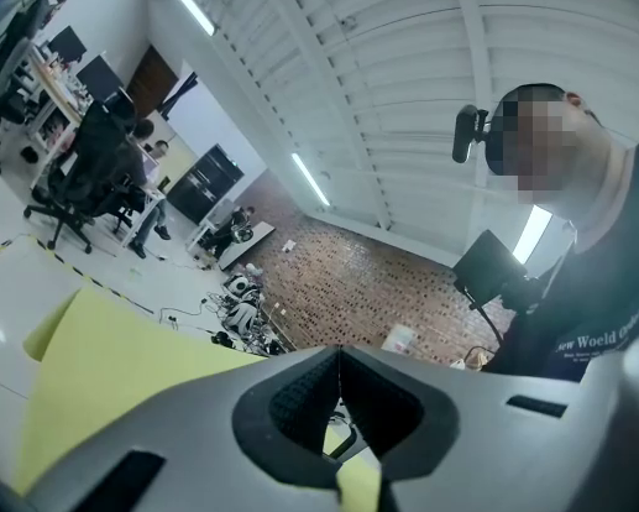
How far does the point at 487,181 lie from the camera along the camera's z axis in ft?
4.707

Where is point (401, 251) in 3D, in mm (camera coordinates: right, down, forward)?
(1374, -69, 2971)

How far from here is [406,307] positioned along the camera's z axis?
2447 millimetres

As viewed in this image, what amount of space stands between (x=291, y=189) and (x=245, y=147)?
18.081ft

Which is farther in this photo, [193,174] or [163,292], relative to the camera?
[193,174]

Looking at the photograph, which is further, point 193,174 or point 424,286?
point 193,174

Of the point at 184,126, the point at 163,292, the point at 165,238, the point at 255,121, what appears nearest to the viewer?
the point at 163,292

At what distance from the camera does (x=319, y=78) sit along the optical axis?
1538 mm

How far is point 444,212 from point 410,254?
2.912ft

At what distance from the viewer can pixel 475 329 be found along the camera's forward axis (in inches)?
71.24

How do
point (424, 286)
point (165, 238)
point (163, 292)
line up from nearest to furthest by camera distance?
point (163, 292) < point (165, 238) < point (424, 286)

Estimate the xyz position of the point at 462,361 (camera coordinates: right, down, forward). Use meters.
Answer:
(1.434, 1.101, 1.447)

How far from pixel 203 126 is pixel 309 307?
25.454ft

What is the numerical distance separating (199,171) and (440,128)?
8.782 metres

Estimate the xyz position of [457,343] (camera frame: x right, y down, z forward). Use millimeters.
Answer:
(1695, 1108, 1850)

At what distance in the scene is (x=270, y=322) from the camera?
348.8 centimetres

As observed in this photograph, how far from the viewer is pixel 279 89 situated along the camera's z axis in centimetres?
224.8

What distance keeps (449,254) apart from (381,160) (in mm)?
1760

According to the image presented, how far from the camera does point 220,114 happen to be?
19.997ft

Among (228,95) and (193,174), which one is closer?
(228,95)

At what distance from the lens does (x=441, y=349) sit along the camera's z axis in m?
1.921

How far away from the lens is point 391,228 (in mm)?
3419

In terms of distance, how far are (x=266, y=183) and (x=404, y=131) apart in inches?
274.60
